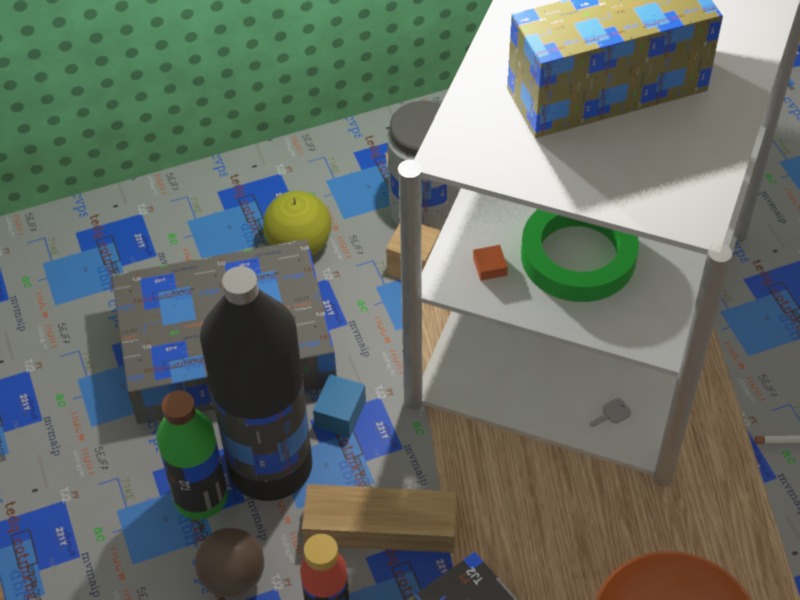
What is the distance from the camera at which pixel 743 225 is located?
5.483 ft

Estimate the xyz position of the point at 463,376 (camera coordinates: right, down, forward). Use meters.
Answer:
(0.068, 0.082, 1.581)

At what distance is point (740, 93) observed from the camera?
4.344 ft

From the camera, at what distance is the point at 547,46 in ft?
4.049

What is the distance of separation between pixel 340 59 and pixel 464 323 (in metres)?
0.431

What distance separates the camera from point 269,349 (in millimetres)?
1314

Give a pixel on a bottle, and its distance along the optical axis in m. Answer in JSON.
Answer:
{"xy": [191, 458], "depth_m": 1.397}

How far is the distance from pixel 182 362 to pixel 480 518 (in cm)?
34.6

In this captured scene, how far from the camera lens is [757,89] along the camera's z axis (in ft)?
4.353

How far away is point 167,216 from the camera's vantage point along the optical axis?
68.18 inches

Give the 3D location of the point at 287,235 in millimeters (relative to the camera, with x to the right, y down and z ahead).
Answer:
(-125, -72, 1640)

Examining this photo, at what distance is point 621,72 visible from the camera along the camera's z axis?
1.265 metres

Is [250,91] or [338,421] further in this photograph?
[250,91]

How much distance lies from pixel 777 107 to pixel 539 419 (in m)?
0.405

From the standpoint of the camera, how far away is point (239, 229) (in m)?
1.718

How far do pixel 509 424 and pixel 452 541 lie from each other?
15.8 centimetres

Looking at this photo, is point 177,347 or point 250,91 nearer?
point 177,347

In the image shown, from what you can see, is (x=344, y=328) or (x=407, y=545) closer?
(x=407, y=545)
